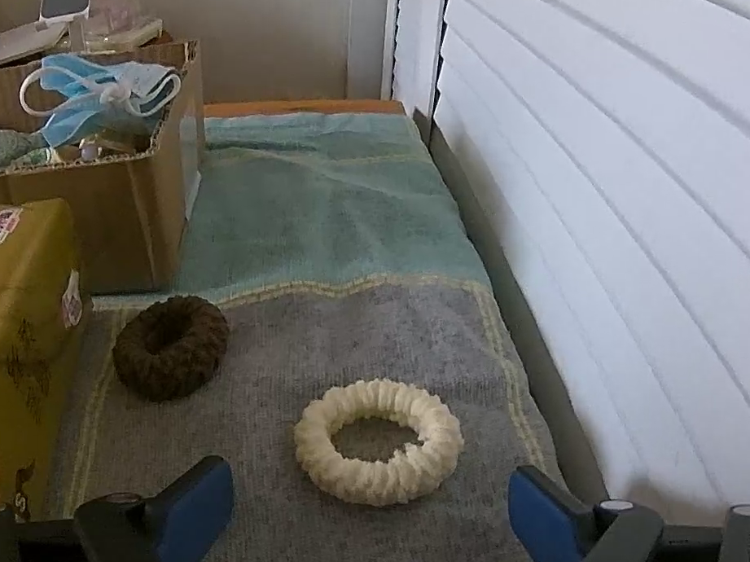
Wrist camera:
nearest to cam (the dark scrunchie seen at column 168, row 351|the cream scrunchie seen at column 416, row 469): The cream scrunchie
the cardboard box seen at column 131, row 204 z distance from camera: 213 millimeters
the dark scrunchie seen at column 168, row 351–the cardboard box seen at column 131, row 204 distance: 63 millimeters
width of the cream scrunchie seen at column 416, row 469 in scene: 47 millimeters
